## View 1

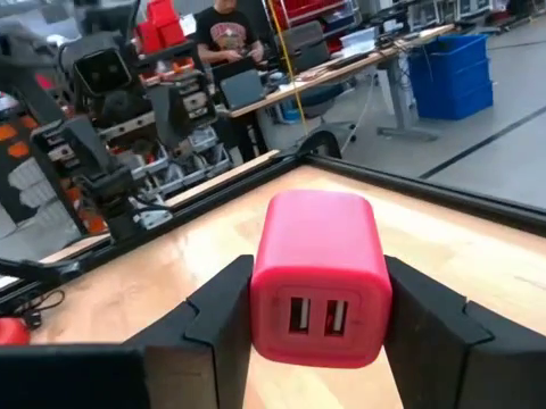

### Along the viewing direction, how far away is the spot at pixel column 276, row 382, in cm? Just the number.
30.2

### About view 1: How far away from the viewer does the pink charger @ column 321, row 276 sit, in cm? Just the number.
8.0

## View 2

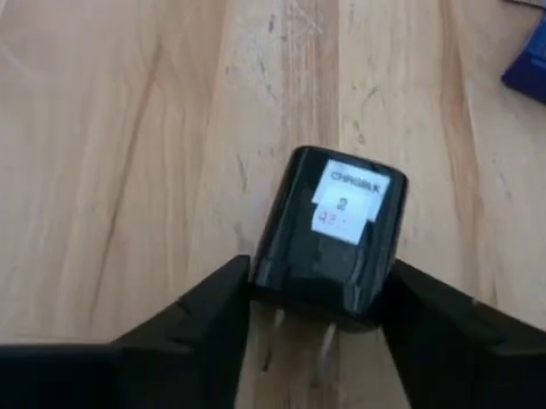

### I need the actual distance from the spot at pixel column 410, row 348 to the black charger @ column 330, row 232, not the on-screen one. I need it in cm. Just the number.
3.1

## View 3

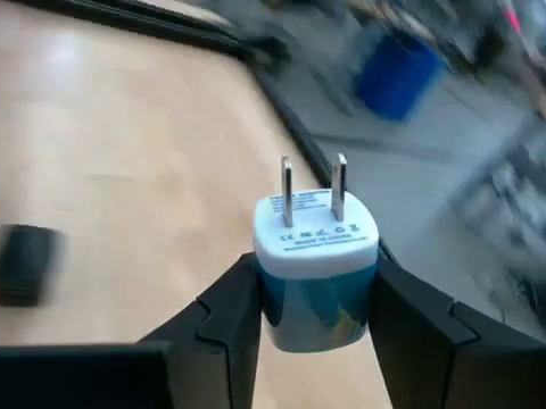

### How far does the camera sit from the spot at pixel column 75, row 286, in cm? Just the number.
23.8

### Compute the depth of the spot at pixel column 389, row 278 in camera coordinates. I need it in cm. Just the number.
8.6

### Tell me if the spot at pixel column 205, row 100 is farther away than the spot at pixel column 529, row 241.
Nope

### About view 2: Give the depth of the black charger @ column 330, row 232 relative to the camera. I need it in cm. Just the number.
8.6

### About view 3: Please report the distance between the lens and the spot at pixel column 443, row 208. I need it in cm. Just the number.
263.2

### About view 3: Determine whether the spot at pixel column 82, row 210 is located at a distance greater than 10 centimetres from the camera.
Yep

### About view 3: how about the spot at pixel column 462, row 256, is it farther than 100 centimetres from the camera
Yep

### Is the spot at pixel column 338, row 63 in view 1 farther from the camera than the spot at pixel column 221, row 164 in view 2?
Yep

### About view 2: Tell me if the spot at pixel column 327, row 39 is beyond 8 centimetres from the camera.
Yep

